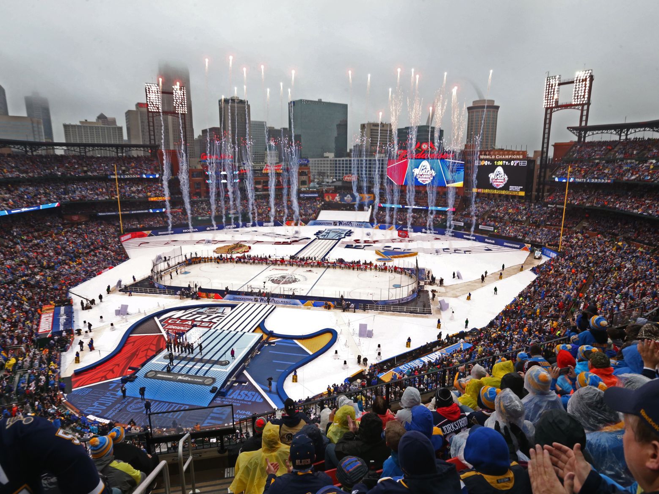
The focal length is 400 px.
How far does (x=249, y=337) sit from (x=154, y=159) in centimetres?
5639

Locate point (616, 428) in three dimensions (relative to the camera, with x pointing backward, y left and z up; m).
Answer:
(-4.05, -2.93, -1.85)

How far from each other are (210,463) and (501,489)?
6.83 metres

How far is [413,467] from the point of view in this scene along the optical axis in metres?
3.38

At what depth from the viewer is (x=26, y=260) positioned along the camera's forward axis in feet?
124

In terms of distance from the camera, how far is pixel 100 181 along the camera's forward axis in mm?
62279

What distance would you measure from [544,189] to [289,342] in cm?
5234

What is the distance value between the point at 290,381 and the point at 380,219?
2116 inches

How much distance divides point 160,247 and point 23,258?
16.9 meters

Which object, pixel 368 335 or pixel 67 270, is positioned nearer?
pixel 368 335

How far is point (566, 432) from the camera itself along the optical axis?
11.2 feet

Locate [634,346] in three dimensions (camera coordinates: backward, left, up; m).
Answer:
(-5.93, -4.56, -1.49)

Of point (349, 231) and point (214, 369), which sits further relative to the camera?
point (349, 231)

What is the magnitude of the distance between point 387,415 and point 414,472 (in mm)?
2881

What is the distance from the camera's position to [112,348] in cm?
2516

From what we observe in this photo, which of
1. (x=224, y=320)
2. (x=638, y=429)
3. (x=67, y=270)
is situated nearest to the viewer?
(x=638, y=429)

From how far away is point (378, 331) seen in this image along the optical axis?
2727 cm

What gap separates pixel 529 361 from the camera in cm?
751

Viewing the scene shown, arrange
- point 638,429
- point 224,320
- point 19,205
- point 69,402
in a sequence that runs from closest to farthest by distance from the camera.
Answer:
point 638,429, point 69,402, point 224,320, point 19,205

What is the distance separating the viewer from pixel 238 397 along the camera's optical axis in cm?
1988

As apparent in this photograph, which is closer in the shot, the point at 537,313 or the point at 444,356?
the point at 444,356

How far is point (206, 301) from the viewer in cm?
3327

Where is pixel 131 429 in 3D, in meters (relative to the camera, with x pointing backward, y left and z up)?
(-15.36, 7.56, -6.96)
